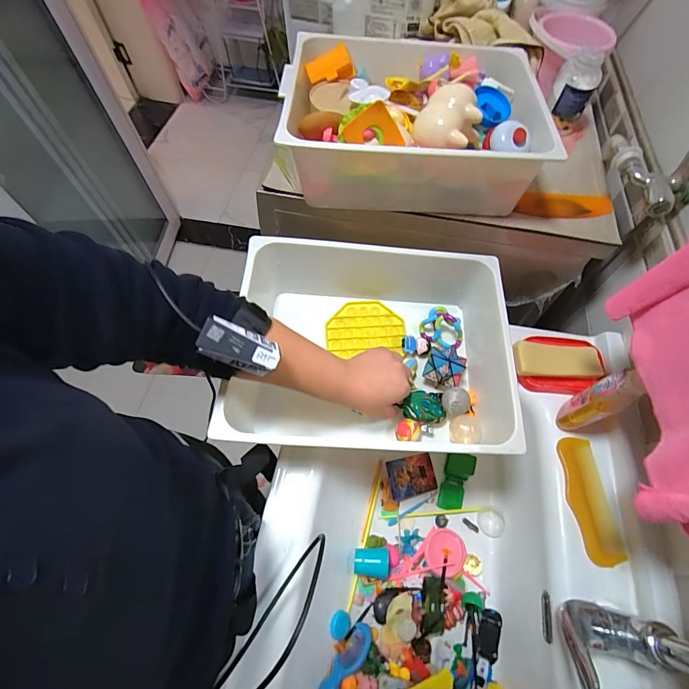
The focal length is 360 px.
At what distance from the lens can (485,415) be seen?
1.662ft

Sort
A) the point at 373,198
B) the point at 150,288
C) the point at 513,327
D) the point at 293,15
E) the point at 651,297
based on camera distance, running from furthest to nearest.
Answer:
the point at 293,15, the point at 513,327, the point at 373,198, the point at 651,297, the point at 150,288

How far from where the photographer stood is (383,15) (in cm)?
69.0

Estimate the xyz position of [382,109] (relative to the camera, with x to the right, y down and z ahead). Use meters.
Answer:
(0.051, -0.293, 0.452)

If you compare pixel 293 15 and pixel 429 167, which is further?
pixel 293 15

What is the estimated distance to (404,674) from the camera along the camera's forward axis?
1.545 ft

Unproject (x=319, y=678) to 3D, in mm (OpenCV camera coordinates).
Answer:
(-29, 426, 468)

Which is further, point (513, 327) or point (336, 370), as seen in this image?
point (513, 327)

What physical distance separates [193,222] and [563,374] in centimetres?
183.1

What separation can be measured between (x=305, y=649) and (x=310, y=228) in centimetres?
60.4

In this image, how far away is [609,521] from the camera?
1.514 feet

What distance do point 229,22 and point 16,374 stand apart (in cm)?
257.9

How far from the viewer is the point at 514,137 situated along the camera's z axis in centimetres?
48.5

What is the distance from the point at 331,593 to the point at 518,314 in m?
0.562

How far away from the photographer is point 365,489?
59.5cm

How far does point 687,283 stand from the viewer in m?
0.324

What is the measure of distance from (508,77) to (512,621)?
80.8cm

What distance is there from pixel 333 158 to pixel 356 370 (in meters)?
0.267

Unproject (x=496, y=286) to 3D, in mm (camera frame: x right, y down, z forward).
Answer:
(231, -87, 530)

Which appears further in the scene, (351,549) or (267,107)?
(267,107)

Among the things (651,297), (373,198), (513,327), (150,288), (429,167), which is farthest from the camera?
(513,327)

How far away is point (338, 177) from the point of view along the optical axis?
49.5cm

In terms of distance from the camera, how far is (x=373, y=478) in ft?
1.996
